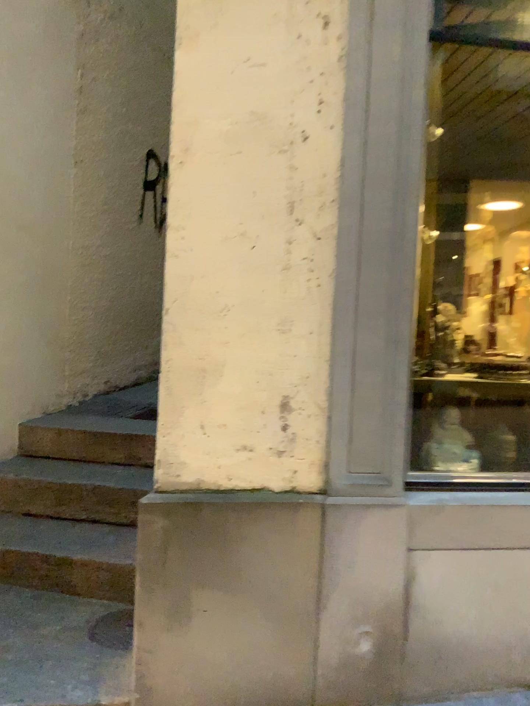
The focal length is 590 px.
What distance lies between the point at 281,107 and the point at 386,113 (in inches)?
12.4

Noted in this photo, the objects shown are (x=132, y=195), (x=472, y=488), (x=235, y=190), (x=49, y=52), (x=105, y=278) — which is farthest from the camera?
(x=132, y=195)

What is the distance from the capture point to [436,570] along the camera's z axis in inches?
71.1

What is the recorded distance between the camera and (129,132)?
13.0ft

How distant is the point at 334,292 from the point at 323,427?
41 centimetres

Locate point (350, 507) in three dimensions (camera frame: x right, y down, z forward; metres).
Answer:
(0.26, 0.49, 1.76)

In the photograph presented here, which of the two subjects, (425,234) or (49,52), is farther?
(49,52)

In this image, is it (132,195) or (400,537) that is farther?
(132,195)

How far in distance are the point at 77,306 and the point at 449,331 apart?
2220mm

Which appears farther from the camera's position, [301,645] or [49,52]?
[49,52]

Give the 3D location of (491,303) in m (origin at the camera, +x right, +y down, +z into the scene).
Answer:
(1.03, -0.19, 2.67)

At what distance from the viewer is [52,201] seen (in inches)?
125

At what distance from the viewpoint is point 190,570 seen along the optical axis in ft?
5.62

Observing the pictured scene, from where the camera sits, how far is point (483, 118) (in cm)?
404

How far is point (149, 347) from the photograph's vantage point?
444 cm

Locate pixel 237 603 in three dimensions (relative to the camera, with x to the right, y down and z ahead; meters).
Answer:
(-0.08, 0.76, 1.73)

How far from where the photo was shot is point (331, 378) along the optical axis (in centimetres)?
177

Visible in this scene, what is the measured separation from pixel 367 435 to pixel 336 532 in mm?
302

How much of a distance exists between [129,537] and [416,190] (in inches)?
72.6

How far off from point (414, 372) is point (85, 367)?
7.90ft

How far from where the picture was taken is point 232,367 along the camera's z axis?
5.71 ft

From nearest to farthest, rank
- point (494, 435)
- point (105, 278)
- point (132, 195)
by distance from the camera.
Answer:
point (494, 435), point (105, 278), point (132, 195)

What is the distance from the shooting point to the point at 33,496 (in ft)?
9.18
